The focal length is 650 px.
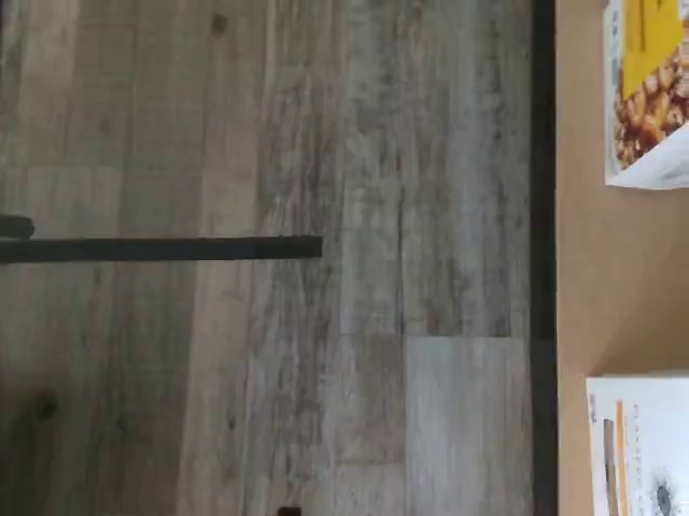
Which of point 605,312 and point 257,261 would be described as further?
point 257,261

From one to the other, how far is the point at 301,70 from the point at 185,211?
0.511 feet

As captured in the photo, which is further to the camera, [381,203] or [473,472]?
[381,203]

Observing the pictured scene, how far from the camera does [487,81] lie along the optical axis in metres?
0.55

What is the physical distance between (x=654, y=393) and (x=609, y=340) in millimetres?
119

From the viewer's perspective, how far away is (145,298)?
0.53 meters

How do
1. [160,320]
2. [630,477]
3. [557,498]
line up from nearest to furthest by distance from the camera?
1. [630,477]
2. [557,498]
3. [160,320]

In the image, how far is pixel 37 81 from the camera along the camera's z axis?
0.56m

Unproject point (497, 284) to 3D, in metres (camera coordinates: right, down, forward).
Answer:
(0.116, 0.012, 0.521)

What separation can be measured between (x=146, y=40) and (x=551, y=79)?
13.65 inches

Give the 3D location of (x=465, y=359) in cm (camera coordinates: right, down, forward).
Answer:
(8.8, 7.1, 51.1)

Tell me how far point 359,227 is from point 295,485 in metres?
0.21

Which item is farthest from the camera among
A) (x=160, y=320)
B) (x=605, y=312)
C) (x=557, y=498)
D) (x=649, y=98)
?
(x=160, y=320)

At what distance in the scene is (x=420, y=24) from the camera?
560mm

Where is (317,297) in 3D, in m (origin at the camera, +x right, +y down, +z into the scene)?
(-0.029, 0.022, 0.522)

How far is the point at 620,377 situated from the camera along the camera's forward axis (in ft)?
1.22

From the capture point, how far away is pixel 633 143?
0.41 meters

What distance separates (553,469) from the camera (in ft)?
1.60

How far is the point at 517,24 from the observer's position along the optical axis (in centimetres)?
55.7

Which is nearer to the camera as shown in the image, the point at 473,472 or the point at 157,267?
the point at 473,472

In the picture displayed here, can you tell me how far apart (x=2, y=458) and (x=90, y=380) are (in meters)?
0.09

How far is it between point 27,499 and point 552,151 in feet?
1.62

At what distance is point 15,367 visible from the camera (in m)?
0.52
